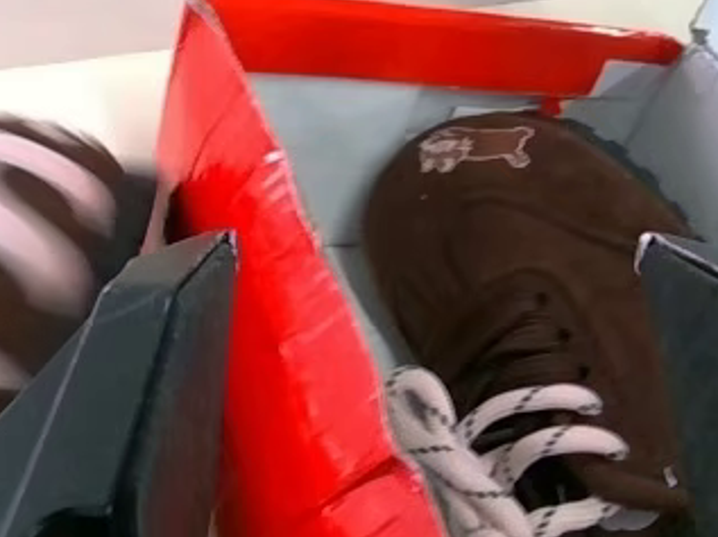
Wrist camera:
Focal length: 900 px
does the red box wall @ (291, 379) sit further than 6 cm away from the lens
Yes.
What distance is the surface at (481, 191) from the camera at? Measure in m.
Approx. 0.211 m.
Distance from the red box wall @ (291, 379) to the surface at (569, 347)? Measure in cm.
Approx. 7.5 cm.
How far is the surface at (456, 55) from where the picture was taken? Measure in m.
Approx. 0.229 m.
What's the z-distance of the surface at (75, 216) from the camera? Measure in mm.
Approx. 170 mm.
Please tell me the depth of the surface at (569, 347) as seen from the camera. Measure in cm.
Approx. 18.8 cm.
